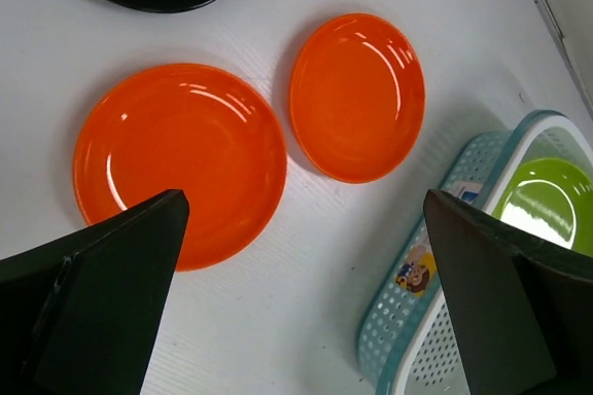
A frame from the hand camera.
How far the fingers are from the lime green plate seen at [551, 200] (inches)?
16.8 inches
Left or right: where is the orange plate seen at [180, 127] relative to the jaws?
left
Please estimate how far the orange plate seen at [180, 127] lies ahead of the gripper tips along its pointing axis. Measure in inches.
4.6 inches
